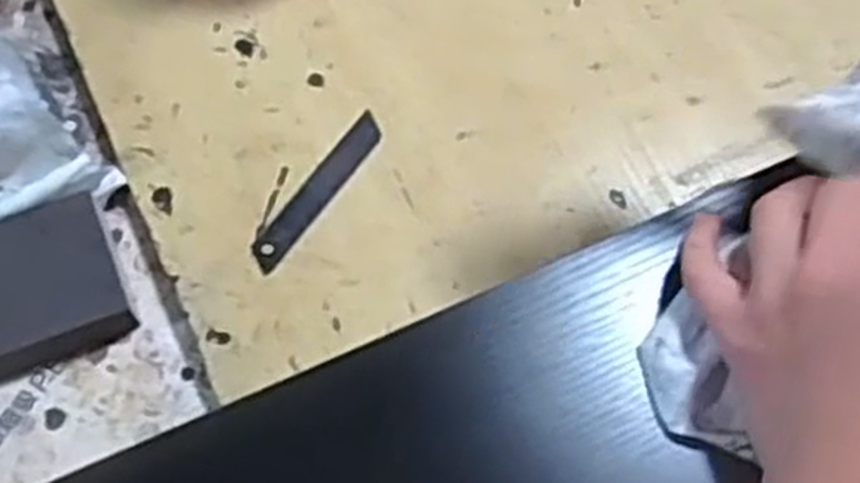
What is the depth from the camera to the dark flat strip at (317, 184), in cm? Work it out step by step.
Edges: (376, 120), (254, 263)
Actual size across the view ~ 9.6 cm
Apparent size = sqrt((376 - 254)**2 + (263 - 120)**2) = 188 px
Focal length ~ 1060 px
Depth = focal length * actual size / apparent size = 1060 * 9.6 / 188 = 54.1 cm
